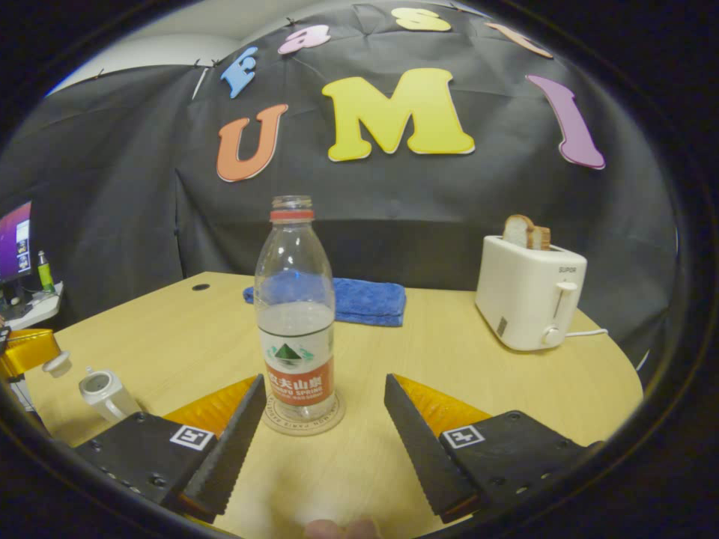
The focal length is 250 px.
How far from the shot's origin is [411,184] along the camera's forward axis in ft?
1.536

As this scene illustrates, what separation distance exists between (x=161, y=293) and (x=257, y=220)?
0.364m

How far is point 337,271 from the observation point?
1.912 ft

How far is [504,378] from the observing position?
22.2 centimetres

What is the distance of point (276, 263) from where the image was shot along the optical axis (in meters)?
0.136

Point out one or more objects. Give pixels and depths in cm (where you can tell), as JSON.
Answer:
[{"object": "white teapot lid", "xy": [58, 364]}, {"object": "monitor", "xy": [7, 243]}, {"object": "small white teapot", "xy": [104, 393]}, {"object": "round coaster", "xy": [336, 419], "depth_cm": 17.3}, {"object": "white toaster", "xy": [531, 299], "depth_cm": 23.8}]

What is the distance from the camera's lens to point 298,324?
134 mm

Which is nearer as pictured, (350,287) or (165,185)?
(350,287)

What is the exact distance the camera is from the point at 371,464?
0.127 metres

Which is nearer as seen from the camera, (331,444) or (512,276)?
(331,444)

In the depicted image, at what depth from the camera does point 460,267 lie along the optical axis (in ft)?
1.595

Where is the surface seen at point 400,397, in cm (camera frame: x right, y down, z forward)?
(2.4, 7.4, 11.2)

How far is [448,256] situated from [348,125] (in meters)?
0.404

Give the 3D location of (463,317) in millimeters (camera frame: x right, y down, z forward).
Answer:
(179, 87, 387)

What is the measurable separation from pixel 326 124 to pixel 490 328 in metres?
0.606

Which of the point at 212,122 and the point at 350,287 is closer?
the point at 350,287

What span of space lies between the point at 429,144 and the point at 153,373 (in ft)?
2.090

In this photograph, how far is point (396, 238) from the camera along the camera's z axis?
1.664 feet
